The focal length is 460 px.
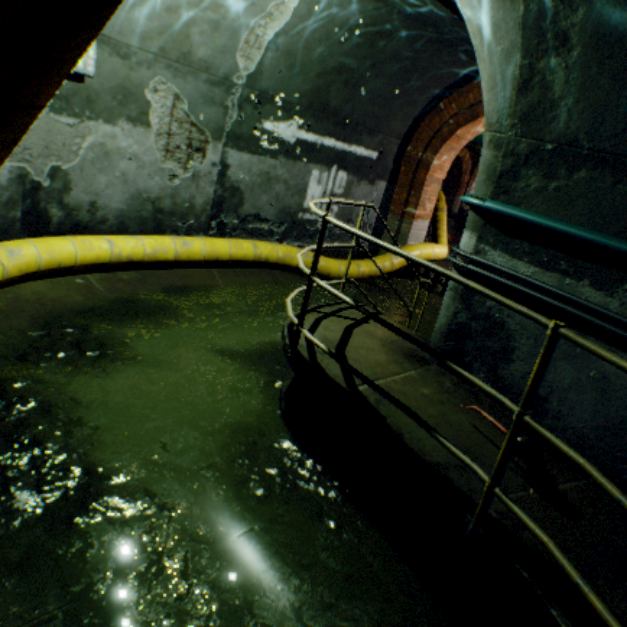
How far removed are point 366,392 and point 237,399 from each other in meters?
1.84

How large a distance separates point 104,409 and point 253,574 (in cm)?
214

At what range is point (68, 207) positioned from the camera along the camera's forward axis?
609 centimetres

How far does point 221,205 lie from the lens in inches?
307

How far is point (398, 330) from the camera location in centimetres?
309

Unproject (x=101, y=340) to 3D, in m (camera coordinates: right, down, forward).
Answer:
(-2.26, 0.27, 5.39)

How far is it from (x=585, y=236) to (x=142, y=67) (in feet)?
18.4

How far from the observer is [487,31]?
3.44 meters

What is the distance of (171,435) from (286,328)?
138 centimetres

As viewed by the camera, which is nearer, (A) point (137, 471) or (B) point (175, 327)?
(A) point (137, 471)

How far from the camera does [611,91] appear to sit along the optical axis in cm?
292

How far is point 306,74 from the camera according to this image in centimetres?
738

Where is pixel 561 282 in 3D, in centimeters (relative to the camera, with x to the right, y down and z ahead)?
(201, -25, 352)

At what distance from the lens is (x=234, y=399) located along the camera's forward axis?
5.08 meters

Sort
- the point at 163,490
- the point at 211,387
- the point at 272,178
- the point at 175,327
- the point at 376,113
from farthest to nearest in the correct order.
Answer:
the point at 376,113 > the point at 272,178 > the point at 175,327 > the point at 211,387 > the point at 163,490

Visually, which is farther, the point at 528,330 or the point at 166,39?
the point at 166,39

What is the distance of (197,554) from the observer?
10.8 feet

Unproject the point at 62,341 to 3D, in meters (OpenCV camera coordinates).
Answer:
(-2.55, 0.27, 5.17)

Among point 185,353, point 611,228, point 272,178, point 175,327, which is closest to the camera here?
point 611,228

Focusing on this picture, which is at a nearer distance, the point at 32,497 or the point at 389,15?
the point at 32,497

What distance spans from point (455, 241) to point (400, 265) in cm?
1986

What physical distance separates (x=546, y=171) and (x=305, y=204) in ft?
19.4

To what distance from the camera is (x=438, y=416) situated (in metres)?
3.61
